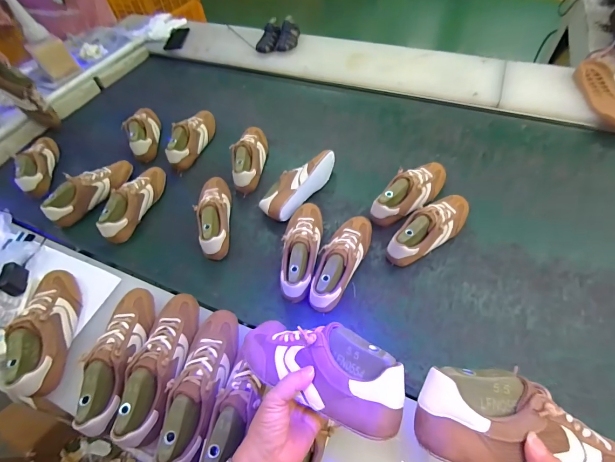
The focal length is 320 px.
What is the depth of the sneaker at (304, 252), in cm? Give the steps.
Edges: (311, 202), (286, 299)
True size across the view ≈ 21.5 cm
Size in pixels = √((311 − 286)² + (299 − 202)²) = 100 px
Distance = focal length × true size ÷ size in pixels = 320 × 21.5 ÷ 100 = 68.8 cm
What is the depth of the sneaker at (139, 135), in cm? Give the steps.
Edges: (142, 107), (142, 162)
True size across the view ≈ 16.5 cm
Size in pixels = 162 − 107 = 55 px
Distance = focal length × true size ÷ size in pixels = 320 × 16.5 ÷ 55 = 96.0 cm
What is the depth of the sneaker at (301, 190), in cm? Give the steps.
Edges: (265, 214), (333, 150)
True size across the view ≈ 23.2 cm
Size in pixels = √((333 − 265)² + (214 − 150)²) = 93 px
Distance = focal length × true size ÷ size in pixels = 320 × 23.2 ÷ 93 = 79.8 cm
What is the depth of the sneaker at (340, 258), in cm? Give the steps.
Edges: (364, 216), (312, 308)
True size across the view ≈ 21.9 cm
Size in pixels = √((364 − 312)² + (308 − 216)²) = 106 px
Distance = focal length × true size ÷ size in pixels = 320 × 21.9 ÷ 106 = 66.1 cm
